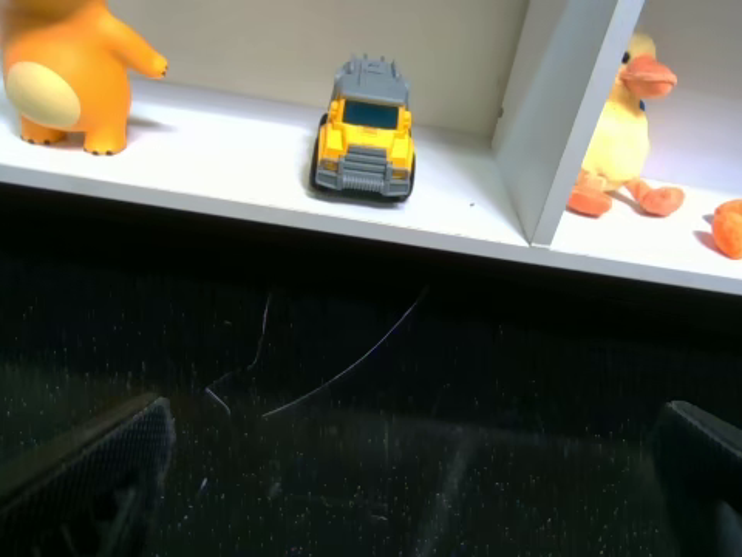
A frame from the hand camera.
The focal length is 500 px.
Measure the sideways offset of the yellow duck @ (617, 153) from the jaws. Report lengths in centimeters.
Best guess: 16 cm right.
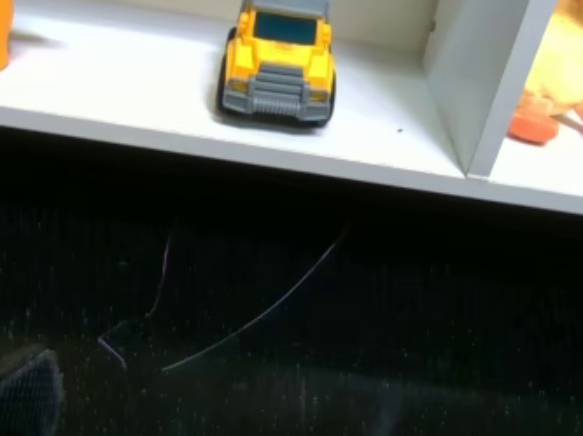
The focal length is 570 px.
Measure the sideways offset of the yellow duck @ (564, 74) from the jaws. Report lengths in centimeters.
Best guess: 16 cm right.
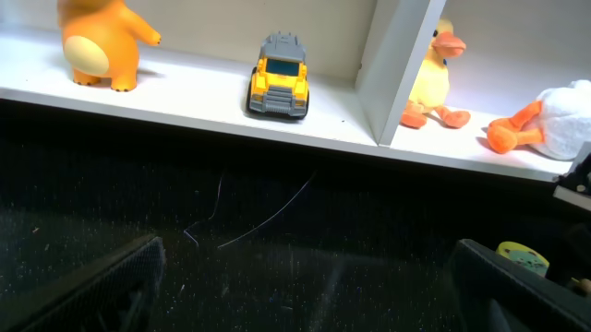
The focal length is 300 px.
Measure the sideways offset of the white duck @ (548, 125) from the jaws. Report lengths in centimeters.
Best guess: 29 cm right.
